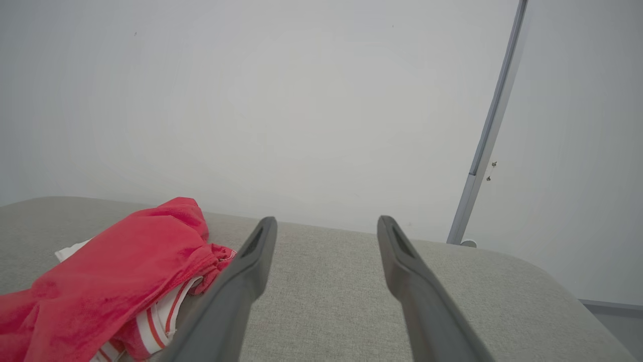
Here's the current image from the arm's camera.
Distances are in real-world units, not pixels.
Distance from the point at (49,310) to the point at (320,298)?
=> 0.237 metres
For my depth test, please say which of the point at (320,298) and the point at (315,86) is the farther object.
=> the point at (315,86)
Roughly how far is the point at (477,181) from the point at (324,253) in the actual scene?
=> 0.482 metres
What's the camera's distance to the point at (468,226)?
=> 0.684 metres
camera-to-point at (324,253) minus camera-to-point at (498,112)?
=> -0.173 metres
